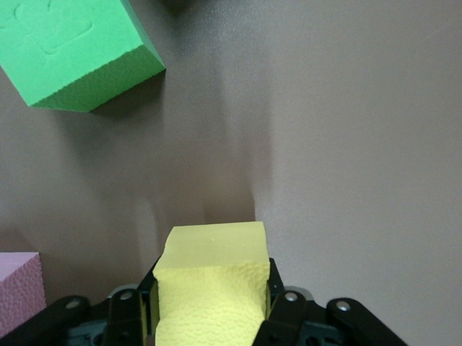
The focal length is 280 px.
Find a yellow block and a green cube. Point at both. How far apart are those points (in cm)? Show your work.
Yellow block: pixel (214, 277), depth ≈ 12.6 cm
Green cube: pixel (72, 54), depth ≈ 12.2 cm
Offset in the image plane ≈ 11.7 cm
Depth offset = 12.6 - 12.2 = 0.4 cm
Straight-line distance = √(offset in the image plane² + depth offset²) = √(11.7² + 0.4²) = 11.7 cm
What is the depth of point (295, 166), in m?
0.199
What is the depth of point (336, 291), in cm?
22.0
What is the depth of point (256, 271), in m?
0.126
